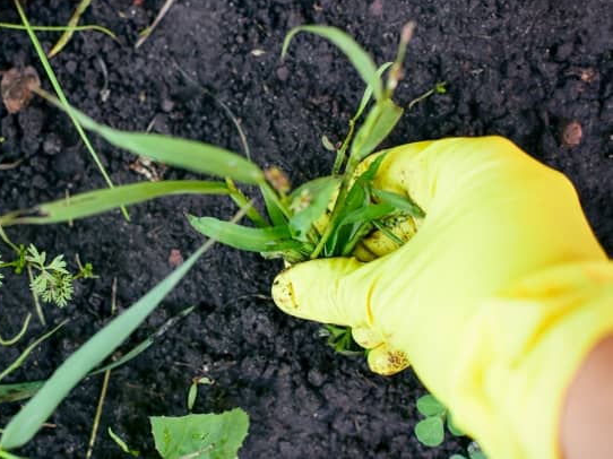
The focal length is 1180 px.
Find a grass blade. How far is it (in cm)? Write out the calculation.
Pixel: (172, 150)
Endpoints: (39, 94), (262, 178)
Apparent size = sqrt((262 - 39)**2 + (178 - 94)**2) = 238 px
Physical size ~ 9.4 cm
Distance from the camera = focal length * physical size / apparent size = 1180 * 9.4 / 238 = 46.6 cm
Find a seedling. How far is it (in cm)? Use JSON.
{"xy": [287, 211], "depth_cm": 53.8}
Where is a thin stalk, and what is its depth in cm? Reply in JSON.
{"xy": [63, 97], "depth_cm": 62.7}
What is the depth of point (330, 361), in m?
0.68
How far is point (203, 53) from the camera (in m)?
0.68
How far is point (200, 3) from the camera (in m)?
0.67
